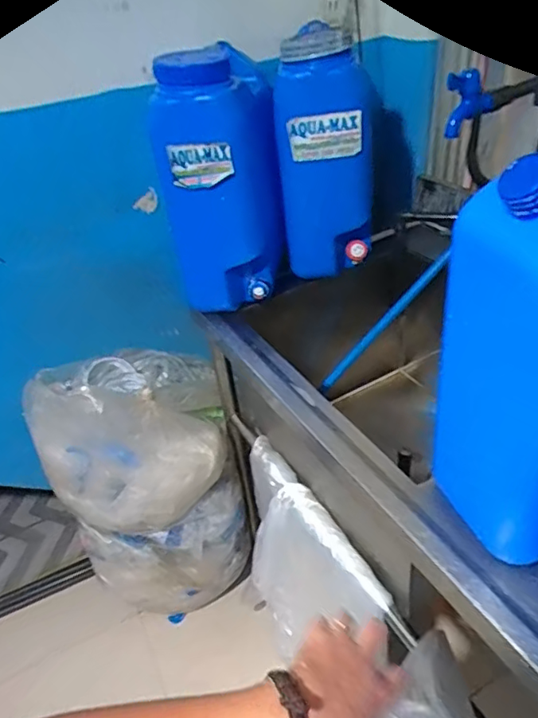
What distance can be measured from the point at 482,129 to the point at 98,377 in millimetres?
1048

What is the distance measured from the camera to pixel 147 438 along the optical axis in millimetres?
1125

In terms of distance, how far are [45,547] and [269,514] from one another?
962 mm

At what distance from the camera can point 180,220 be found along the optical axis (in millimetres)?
950

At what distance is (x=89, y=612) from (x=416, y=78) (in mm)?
1556

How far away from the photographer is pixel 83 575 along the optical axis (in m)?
1.605

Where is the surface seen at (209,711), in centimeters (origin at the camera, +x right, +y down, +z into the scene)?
(-4.0, 23.5, 36.5)

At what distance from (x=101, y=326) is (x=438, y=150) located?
893 mm

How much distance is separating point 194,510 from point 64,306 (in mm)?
529

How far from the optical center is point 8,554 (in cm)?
170.7

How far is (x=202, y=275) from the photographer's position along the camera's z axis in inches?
39.58

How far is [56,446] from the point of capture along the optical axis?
1.089 m

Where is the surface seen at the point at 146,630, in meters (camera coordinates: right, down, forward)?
(-0.332, 0.738, 1.485)

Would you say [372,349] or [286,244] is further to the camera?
[372,349]

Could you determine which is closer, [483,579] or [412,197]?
[483,579]

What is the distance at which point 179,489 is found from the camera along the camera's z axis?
1139 millimetres

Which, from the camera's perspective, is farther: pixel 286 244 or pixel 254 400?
pixel 254 400

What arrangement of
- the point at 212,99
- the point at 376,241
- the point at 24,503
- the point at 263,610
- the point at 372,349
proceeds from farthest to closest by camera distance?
the point at 24,503
the point at 263,610
the point at 372,349
the point at 376,241
the point at 212,99

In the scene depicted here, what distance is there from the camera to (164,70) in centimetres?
83.6

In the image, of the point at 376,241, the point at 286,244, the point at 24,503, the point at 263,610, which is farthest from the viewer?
the point at 24,503

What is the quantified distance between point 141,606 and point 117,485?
0.499 metres

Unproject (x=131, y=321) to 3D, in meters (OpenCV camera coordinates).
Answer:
(-0.332, -0.091, 1.322)

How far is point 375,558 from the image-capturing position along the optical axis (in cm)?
92.2
